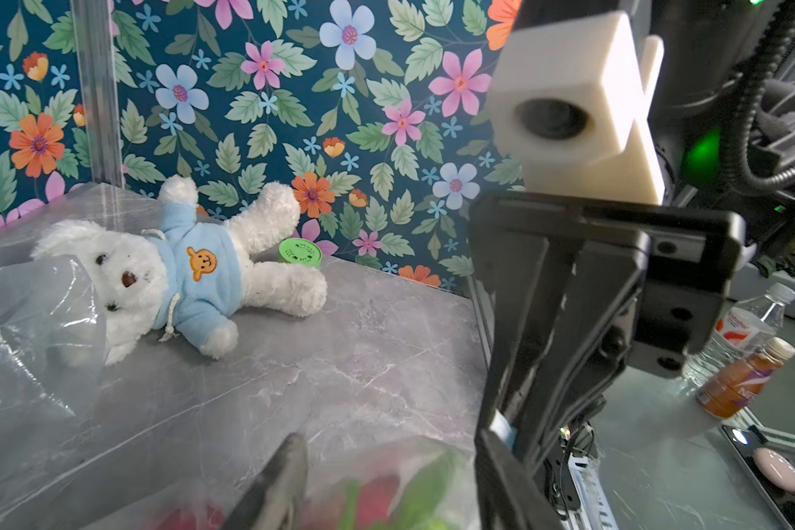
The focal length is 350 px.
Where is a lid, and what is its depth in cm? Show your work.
Location: (296, 250)
Edges: (279, 248), (321, 254)
Apparent size = √((321 − 279)² + (254 − 248)²) = 42 px
Physical size ≈ 6.6 cm
Depth = focal length × physical size ÷ apparent size = 350 × 6.6 ÷ 42 = 55.0 cm
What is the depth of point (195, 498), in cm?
32.0
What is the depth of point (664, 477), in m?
0.515
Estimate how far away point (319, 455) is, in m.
0.386
